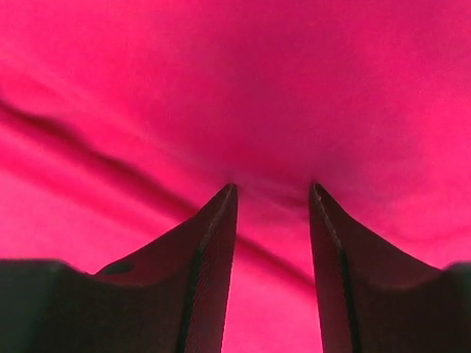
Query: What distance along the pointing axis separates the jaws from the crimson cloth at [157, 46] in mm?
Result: Approx. 17 mm
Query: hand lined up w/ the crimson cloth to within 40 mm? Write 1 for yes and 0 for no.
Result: 0
